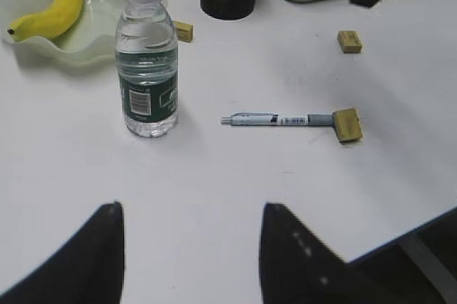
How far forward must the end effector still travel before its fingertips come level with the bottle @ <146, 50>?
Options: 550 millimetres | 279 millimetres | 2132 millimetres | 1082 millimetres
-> 279 millimetres
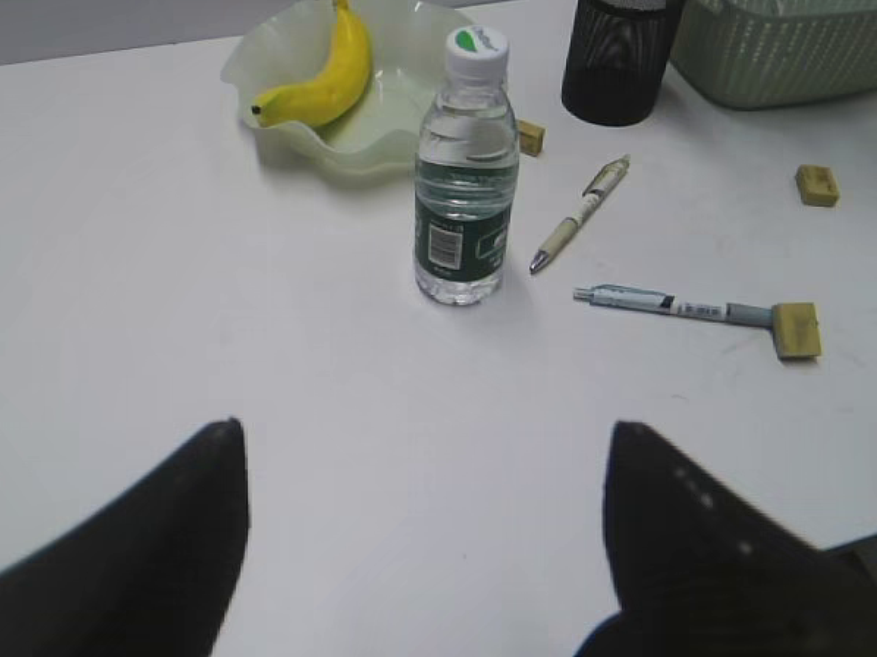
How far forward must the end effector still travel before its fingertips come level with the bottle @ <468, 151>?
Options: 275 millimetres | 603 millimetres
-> 275 millimetres
